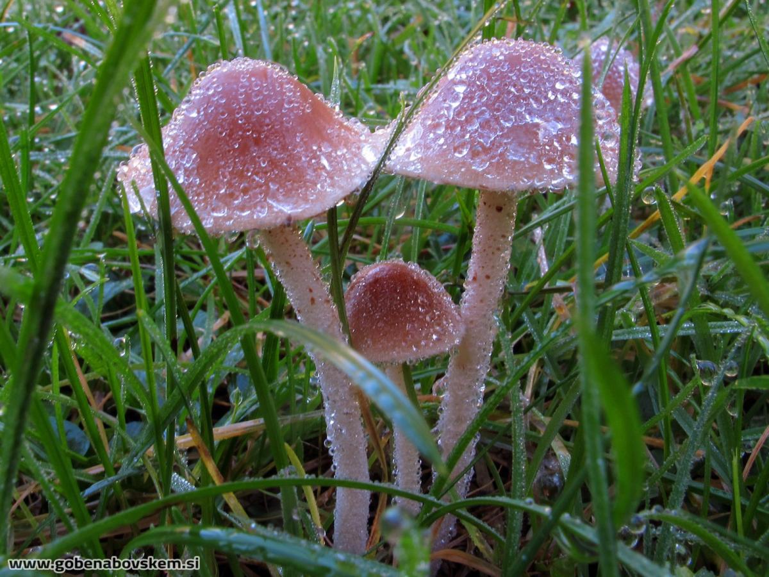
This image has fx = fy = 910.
Input: How much further from the camera does the small mushroom at pixel column 507, row 161 appear to be than point column 627, row 460, in centimetres? Leave out the unit.
Output: 3.1
Input: How much distance lies between the partially hidden mushroom cap at pixel column 254, row 150 and the small mushroom at pixel column 507, row 161, point to point, in centimetres? Leave out the unit.
Output: 2.9
Input: In the actual world, the mushroom stem at pixel column 474, row 330 is how far from point column 358, row 324, in centimetres? Leave out the unit.
Output: 1.6
